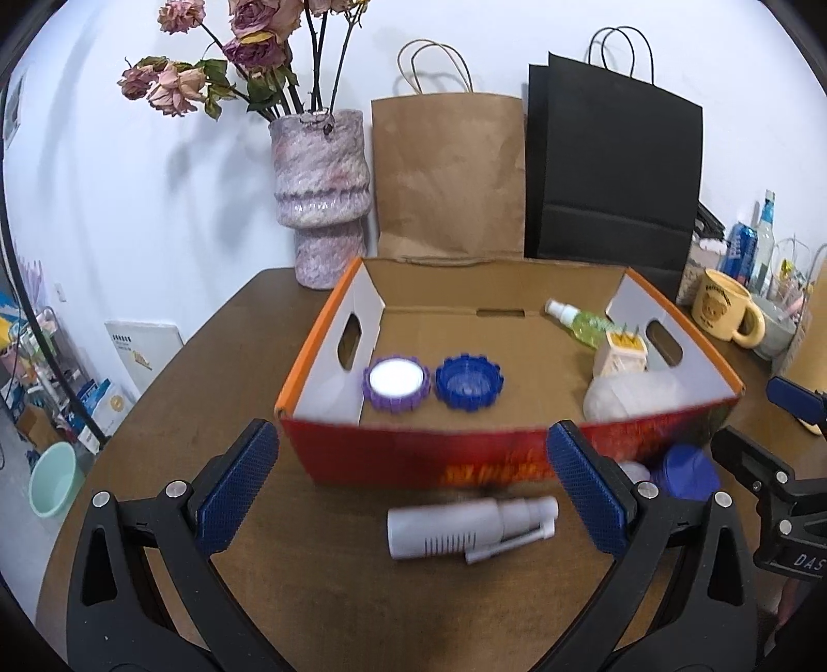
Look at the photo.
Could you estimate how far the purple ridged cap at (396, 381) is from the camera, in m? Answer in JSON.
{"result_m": 0.241}
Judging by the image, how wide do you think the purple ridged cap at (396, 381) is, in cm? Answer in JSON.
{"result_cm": 5.1}
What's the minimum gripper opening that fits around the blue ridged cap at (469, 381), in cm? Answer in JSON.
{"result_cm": 5.3}
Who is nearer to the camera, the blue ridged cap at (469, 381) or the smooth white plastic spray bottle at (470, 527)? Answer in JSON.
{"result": "smooth white plastic spray bottle"}
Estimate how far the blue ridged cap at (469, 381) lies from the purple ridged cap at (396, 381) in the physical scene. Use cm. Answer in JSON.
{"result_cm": 5.8}
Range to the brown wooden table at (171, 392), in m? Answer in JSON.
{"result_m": 0.252}
